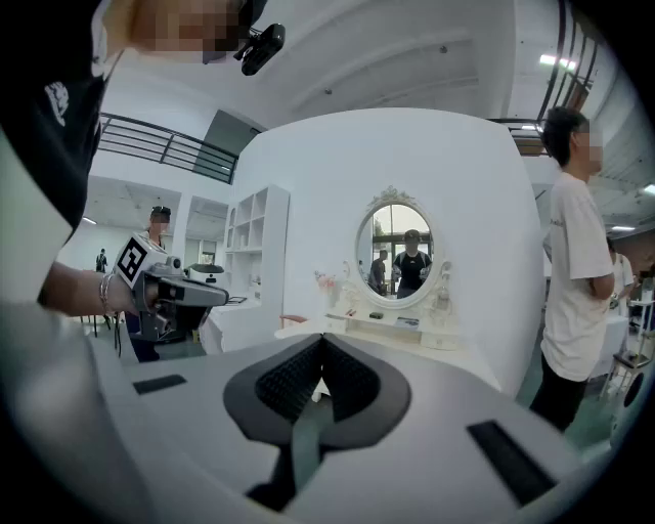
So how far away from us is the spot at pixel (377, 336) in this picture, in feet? around 2.5 feet
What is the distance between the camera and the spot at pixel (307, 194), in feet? around 4.7 feet
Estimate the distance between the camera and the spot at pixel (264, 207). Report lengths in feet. around 4.9 feet
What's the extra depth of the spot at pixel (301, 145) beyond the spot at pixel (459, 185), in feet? around 2.9 feet
